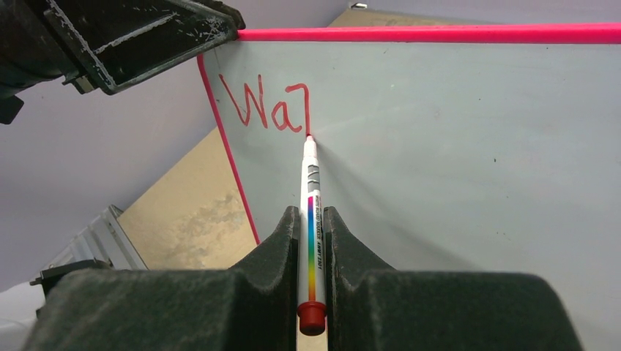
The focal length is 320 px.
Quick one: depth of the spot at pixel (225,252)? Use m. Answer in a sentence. The distance from the camera to the spot at pixel (225,252) is 0.472 meters.
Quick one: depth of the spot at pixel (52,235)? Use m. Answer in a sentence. The distance from the camera to the spot at pixel (52,235) is 0.573 meters.
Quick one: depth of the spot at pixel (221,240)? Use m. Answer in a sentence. The distance from the camera to the spot at pixel (221,240) is 0.488 meters.
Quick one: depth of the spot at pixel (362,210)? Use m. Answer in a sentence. The distance from the camera to the spot at pixel (362,210) is 0.220 meters.
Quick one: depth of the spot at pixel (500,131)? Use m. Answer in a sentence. The distance from the camera to the spot at pixel (500,131) is 0.141 meters.
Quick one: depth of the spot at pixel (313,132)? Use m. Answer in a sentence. The distance from the camera to the spot at pixel (313,132) is 0.209 meters.
